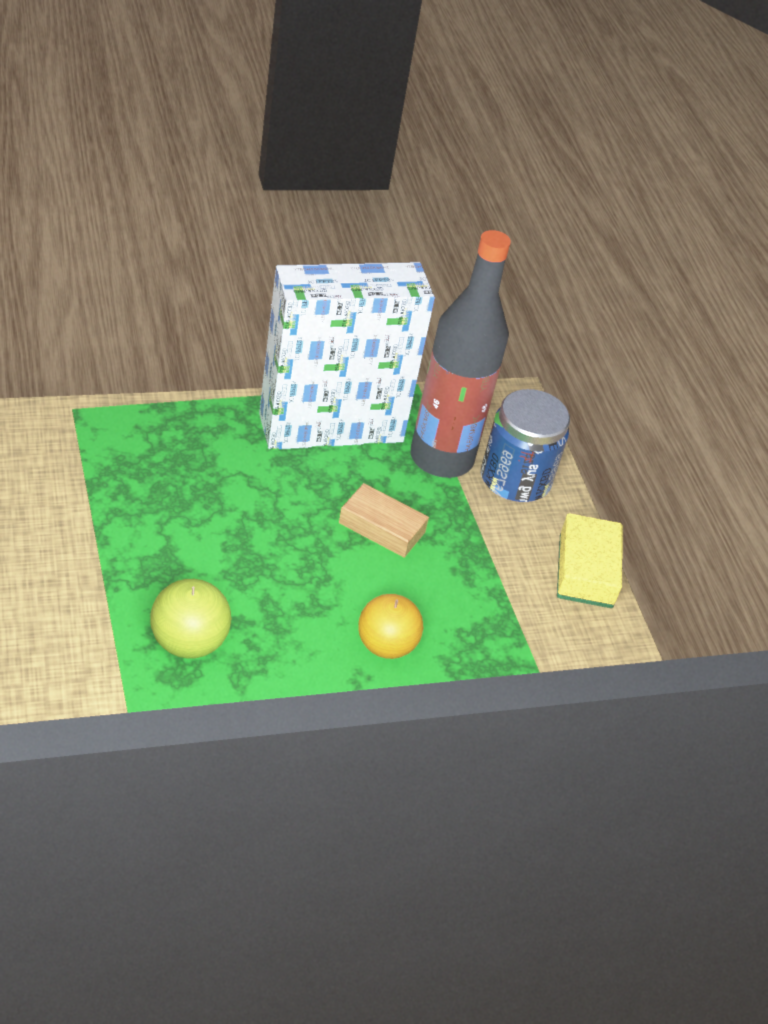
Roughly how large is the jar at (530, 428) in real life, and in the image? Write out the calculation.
Physical span ≈ 12.4 cm
Opposite edges: (510, 499), (541, 391)
Span in the image = √((541 − 510)² + (499 − 391)²) = 112 px
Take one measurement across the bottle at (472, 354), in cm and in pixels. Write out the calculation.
Physical span ≈ 7.3 cm
Opposite edges: (434, 344), (501, 362)
Span in the image = √((501 − 434)² + (362 − 344)²) = 69 px
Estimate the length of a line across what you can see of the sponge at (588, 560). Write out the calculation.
Physical span ≈ 6.7 cm
Opposite edges: (558, 559), (621, 562)
Span in the image = √((621 − 558)² + (562 − 559)²) = 63 px
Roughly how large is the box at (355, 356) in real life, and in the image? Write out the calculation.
Physical span ≈ 16.7 cm
Opposite edges: (267, 347), (419, 364)
Span in the image = √((419 − 267)² + (364 − 347)²) = 153 px
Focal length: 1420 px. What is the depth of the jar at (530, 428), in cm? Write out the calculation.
Depth = focal length × physical span ÷ span in the image = 1420 × 12.4 ÷ 112 = 157.2 cm
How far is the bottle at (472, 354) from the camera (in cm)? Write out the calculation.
Depth = focal length × physical span ÷ span in the image = 1420 × 7.3 ÷ 69 = 150.2 cm
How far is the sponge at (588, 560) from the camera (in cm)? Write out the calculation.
Depth = focal length × physical span ÷ span in the image = 1420 × 6.7 ÷ 63 = 151.0 cm
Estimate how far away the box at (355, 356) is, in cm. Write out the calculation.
Depth = focal length × physical span ÷ span in the image = 1420 × 16.7 ÷ 153 = 155.0 cm
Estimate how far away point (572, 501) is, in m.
1.614
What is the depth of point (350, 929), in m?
0.813
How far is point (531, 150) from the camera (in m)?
3.456
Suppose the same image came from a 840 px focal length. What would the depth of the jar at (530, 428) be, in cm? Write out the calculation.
Depth = focal length × physical span ÷ span in the image = 840 × 12.4 ÷ 112 = 93.0 cm
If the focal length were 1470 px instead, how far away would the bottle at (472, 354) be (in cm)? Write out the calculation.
Depth = focal length × physical span ÷ span in the image = 1470 × 7.3 ÷ 69 = 155.5 cm
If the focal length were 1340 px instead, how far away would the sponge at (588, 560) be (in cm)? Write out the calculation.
Depth = focal length × physical span ÷ span in the image = 1340 × 6.7 ÷ 63 = 142.5 cm
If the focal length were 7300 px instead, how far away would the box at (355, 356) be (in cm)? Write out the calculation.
Depth = focal length × physical span ÷ span in the image = 7300 × 16.7 ÷ 153 = 796.8 cm
